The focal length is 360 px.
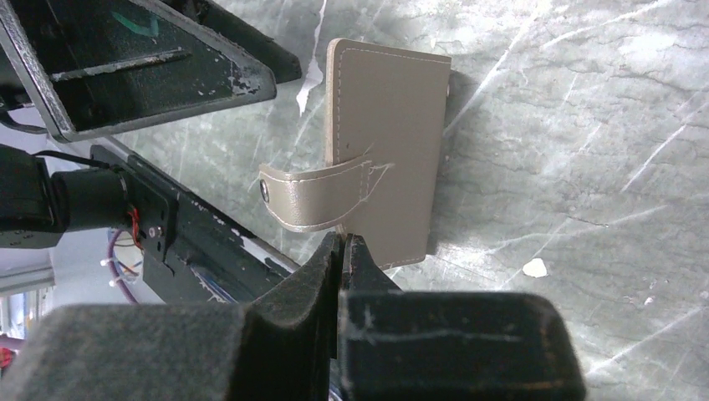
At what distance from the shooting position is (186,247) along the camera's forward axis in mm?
349

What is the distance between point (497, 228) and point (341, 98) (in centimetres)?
10.5

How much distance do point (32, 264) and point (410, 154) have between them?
2.410 ft

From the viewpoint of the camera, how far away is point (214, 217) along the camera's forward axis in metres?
0.32

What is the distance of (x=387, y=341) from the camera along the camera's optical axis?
0.03 m

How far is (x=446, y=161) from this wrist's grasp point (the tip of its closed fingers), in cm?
7.7

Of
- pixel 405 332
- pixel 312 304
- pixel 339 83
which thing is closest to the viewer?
pixel 405 332

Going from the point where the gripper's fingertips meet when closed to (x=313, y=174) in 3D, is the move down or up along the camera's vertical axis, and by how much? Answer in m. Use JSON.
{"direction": "up", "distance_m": 0.027}

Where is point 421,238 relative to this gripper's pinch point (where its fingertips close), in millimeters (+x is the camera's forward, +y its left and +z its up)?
(37, -37, -2)

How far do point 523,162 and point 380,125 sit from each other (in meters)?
0.07

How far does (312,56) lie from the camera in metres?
0.24

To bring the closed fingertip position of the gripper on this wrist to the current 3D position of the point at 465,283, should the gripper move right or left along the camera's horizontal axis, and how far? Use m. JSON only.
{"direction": "right", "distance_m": 0.061}

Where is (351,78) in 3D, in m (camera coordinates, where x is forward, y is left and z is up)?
(0.127, 0.003, 0.042)

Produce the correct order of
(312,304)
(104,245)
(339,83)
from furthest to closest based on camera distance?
(104,245)
(339,83)
(312,304)

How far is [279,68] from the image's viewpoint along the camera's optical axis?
0.698ft

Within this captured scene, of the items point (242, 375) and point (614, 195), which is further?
point (614, 195)

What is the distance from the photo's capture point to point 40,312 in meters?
0.69

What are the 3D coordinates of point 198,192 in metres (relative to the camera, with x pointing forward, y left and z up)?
(0.336, 0.151, 0.006)

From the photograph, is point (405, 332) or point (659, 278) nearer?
point (405, 332)

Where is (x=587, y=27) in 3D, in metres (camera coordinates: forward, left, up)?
(0.152, -0.096, 0.072)

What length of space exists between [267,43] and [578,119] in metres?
0.17

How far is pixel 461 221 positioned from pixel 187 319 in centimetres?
17.2

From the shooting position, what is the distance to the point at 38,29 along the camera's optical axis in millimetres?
130

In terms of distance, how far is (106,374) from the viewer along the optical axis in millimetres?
30

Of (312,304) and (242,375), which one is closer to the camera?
(242,375)

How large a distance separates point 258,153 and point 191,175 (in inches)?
3.94

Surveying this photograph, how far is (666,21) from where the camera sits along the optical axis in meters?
0.14
